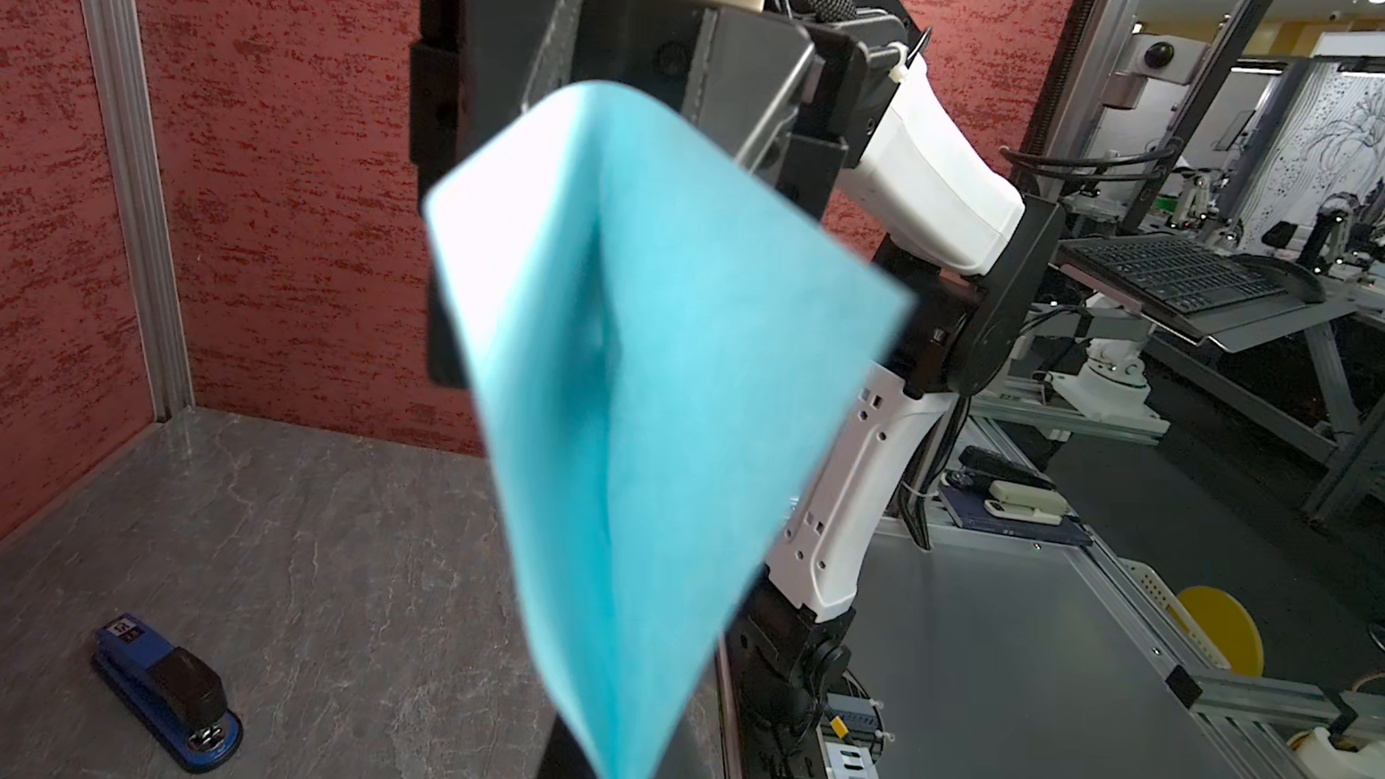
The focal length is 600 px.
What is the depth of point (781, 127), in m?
0.120
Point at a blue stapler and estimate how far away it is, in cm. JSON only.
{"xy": [164, 683], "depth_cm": 45.5}
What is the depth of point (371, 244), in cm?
75.0
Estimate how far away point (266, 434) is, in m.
0.801
